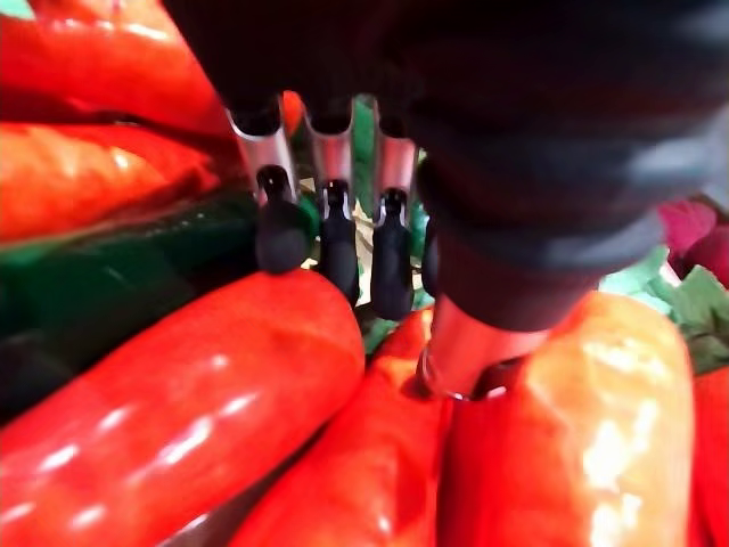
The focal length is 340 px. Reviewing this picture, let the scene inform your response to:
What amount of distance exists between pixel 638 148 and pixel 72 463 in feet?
0.405

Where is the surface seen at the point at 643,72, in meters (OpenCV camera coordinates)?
(0.034, -0.027, 0.043)

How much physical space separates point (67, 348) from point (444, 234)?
0.354ft

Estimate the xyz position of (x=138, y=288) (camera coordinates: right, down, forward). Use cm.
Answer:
(-7.7, 0.2, 11.2)

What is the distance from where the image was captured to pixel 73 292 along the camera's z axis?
0.102 m

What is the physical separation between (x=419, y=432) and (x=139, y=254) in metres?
0.092

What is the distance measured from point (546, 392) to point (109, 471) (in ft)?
0.360

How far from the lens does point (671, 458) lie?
0.084 meters

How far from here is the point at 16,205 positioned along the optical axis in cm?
9.5

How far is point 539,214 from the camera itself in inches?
2.02

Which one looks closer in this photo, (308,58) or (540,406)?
(308,58)

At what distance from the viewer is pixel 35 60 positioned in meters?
0.099

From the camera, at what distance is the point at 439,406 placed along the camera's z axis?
113 millimetres

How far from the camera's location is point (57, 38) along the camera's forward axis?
0.320ft

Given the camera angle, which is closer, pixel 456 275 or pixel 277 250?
pixel 456 275

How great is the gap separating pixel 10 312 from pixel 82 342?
0.018 meters

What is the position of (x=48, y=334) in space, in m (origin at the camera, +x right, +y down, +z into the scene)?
(-0.090, 0.014, 0.095)

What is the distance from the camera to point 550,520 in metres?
0.078

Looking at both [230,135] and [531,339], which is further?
[230,135]

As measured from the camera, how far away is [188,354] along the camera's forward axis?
0.316 ft
